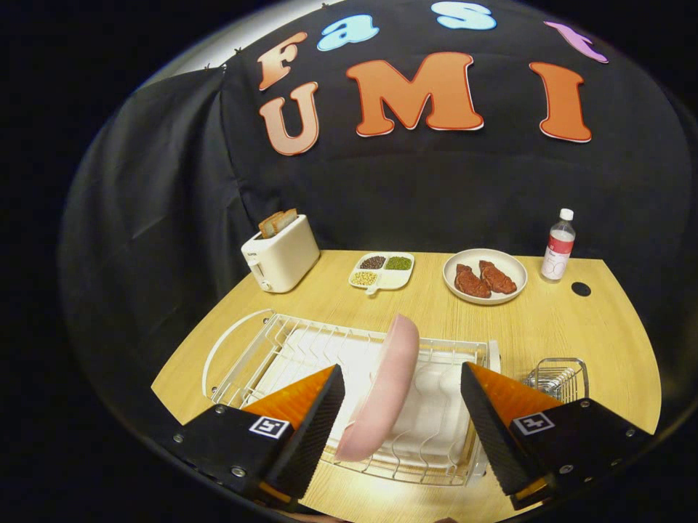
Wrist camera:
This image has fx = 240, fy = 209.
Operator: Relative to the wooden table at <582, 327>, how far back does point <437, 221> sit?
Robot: 390 millimetres
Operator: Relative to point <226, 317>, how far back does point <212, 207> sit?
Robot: 268 millimetres
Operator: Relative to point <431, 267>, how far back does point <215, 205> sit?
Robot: 306 millimetres
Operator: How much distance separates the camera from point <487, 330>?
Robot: 361 millimetres
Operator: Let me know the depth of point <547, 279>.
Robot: 404 millimetres
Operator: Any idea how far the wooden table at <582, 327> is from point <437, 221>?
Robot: 512 millimetres
